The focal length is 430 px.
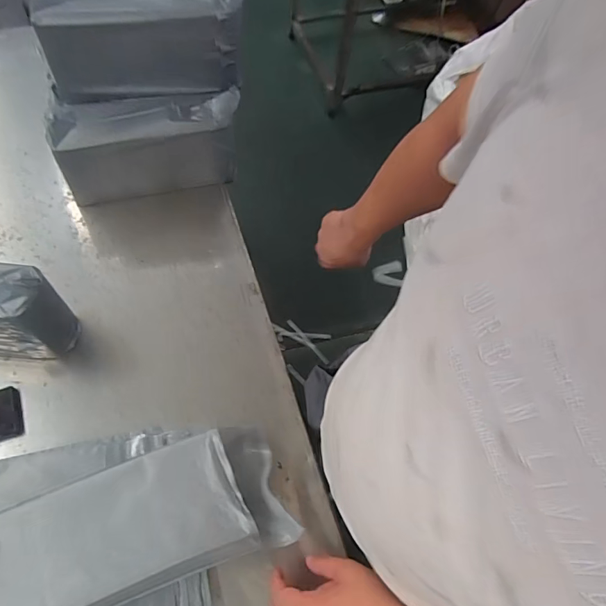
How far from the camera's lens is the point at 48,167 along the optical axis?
824 mm

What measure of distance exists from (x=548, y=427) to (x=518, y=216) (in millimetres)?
109

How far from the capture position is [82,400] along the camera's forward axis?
617 millimetres

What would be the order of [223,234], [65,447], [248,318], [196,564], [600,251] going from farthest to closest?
[223,234], [248,318], [65,447], [196,564], [600,251]

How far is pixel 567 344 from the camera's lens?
0.697ft

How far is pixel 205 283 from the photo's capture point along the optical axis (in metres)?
0.739

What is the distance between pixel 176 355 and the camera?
2.210 feet

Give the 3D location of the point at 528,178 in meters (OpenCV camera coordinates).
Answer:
(0.115, -0.063, 0.247)

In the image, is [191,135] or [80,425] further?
[191,135]

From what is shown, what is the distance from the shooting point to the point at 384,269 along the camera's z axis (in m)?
0.958

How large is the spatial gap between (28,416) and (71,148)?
429 mm

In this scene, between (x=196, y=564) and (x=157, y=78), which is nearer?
(x=196, y=564)

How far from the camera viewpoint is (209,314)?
0.711 meters

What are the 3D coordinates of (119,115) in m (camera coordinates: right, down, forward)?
(-0.313, -0.311, 0.732)

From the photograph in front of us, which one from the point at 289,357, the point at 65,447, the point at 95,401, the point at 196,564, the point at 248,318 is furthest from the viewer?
the point at 289,357

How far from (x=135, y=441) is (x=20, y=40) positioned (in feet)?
3.408

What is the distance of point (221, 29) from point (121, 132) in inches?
8.76

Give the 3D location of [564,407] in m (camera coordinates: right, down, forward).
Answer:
(0.122, 0.051, 0.215)

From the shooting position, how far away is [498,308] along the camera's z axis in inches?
9.70

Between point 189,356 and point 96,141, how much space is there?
38.0 centimetres

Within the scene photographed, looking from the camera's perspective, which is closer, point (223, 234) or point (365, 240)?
point (365, 240)

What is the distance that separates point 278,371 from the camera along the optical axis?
0.677 meters

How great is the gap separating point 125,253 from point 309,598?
1.989 feet
